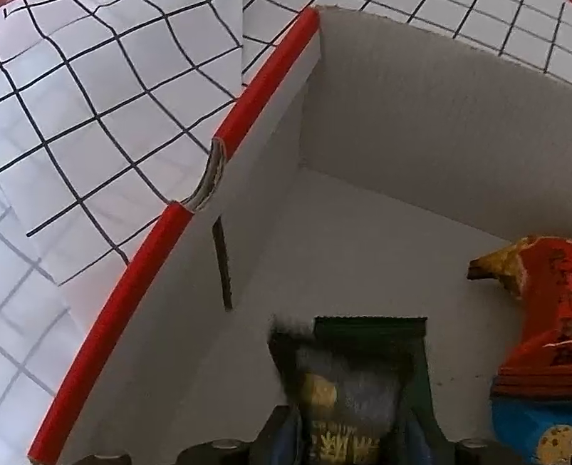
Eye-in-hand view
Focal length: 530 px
Question: I need the actual distance from the spot at x=115, y=83 to the spot at x=74, y=81, not the on-screen one. Give it in inches. Round it.
Answer: Roughly 1 inch.

Question: I need the actual distance from the spot at x=102, y=212 to the spot at x=489, y=80, not the on-screen one. Give it in inches. Round it.
Answer: Roughly 8 inches.

Question: I need the actual distance from the spot at x=273, y=135 to the spot at x=514, y=228, not the on-screen one. Give it in inches. Round it.
Answer: Roughly 6 inches.

Question: Depth reading at the spot at x=273, y=135, in inches? Round it.
Answer: Roughly 9 inches.

Question: How far is the spot at x=74, y=81 from where the picture was taken, in inches? Round it.
Answer: Roughly 13 inches.

Question: Is the spot at x=489, y=80 in front of the spot at x=115, y=83, as seen from the camera?
Answer: Yes.

Question: So which is further, the spot at x=549, y=41 or the spot at x=102, y=212?
Answer: The spot at x=549, y=41.

Question: If I'm looking through this camera, how far away is the spot at x=514, y=228, in inches? Round it.
Answer: Roughly 11 inches.

